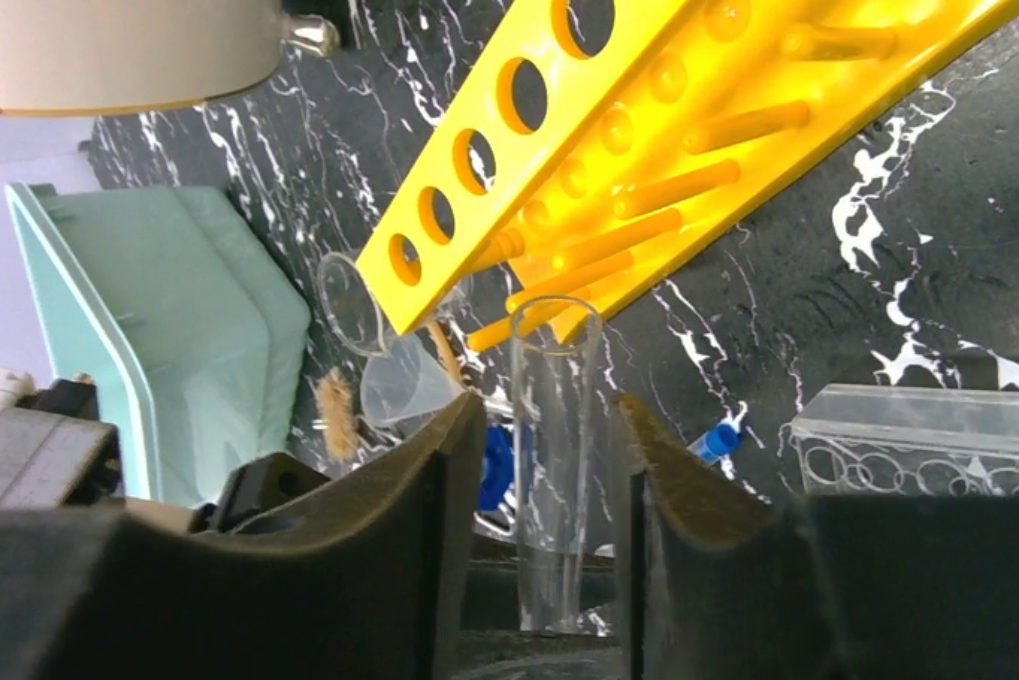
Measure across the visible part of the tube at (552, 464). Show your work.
Physical size ≈ 1.7 cm
Edges: (516, 464), (587, 464)
Size in pixels = 587 - 516 = 71 px
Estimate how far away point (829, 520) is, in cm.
4.0
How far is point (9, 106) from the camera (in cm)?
26.2
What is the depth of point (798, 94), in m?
0.21
